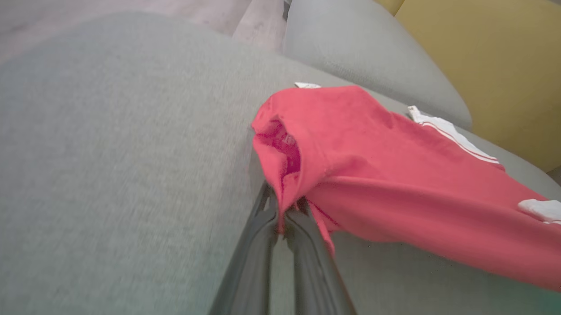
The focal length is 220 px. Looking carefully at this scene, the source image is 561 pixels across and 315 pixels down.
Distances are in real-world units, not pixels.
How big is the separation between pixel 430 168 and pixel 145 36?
395 mm

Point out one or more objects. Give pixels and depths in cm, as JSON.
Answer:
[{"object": "grey backrest cushion", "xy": [365, 54], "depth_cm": 57.4}]

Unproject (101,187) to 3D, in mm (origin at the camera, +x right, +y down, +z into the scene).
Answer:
(-121, 20, 144)

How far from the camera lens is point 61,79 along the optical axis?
0.637 feet

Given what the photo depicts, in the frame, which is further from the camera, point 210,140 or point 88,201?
point 210,140

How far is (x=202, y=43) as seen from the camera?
1.014 feet

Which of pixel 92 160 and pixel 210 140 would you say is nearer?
pixel 92 160

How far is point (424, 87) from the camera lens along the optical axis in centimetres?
59.5

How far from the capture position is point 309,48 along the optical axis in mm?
593

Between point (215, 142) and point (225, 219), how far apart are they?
7.3cm

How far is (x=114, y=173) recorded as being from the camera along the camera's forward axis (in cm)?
15.2

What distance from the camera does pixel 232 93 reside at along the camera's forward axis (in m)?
0.247

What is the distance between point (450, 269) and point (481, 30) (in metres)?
0.971

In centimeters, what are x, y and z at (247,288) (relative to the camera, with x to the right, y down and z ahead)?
(-0.8, 3.3, 5.3)

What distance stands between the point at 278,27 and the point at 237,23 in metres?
0.300

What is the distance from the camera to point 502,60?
655 millimetres

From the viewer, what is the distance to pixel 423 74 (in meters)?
0.629

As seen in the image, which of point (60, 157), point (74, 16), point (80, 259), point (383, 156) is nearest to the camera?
point (80, 259)
